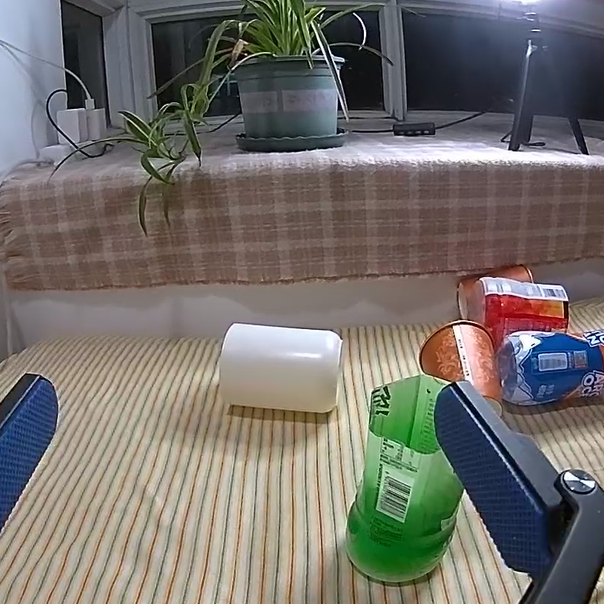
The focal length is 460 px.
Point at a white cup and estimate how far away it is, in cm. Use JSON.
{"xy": [281, 366], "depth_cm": 36.0}
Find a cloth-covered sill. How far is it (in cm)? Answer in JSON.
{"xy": [336, 213], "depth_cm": 48.1}
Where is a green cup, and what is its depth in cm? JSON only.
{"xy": [403, 488], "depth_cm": 18.6}
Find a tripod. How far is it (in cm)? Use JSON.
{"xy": [531, 70], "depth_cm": 48.7}
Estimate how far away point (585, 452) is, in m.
0.268
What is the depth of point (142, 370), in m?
0.464
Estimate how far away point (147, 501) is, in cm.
29.3
